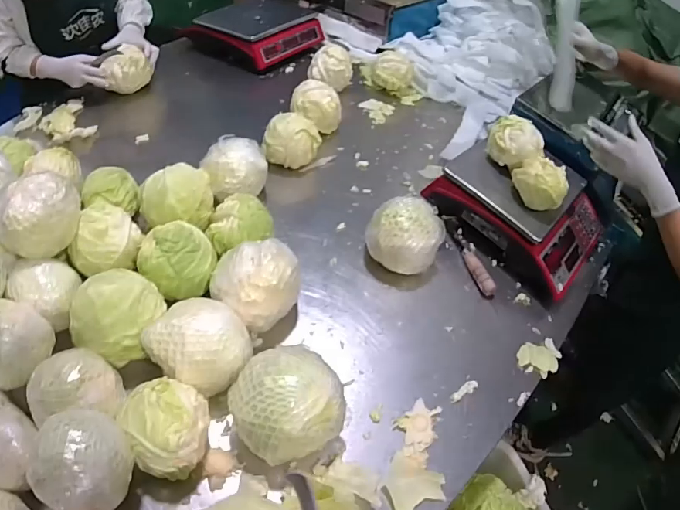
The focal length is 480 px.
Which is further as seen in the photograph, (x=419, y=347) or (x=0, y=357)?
(x=419, y=347)

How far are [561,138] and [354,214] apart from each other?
54.6cm

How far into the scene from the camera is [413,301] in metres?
0.79

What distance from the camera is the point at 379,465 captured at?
592 millimetres

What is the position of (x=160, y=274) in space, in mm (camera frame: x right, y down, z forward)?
(-254, 25, 641)

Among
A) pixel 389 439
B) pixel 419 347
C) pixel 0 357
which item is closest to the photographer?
pixel 0 357

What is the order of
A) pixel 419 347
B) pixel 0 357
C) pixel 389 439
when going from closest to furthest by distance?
pixel 0 357
pixel 389 439
pixel 419 347

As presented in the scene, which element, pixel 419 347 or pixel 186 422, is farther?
pixel 419 347

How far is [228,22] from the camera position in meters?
1.17

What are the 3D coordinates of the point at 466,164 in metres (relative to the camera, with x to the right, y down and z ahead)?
(0.248, -0.177, 0.885)

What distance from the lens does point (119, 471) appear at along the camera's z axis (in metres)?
0.42

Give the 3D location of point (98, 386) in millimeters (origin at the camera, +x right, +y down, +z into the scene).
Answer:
(-290, 157, 507)

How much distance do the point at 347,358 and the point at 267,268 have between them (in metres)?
0.19

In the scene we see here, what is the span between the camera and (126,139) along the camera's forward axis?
1.13 m

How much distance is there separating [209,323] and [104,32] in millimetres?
998

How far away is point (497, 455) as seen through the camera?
0.88m

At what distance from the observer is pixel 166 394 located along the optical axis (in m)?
0.50

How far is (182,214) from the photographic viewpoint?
27.79 inches

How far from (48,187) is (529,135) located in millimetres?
810

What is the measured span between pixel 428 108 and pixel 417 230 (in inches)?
23.46

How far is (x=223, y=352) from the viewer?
1.847 ft

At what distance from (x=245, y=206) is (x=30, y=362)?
0.39 metres
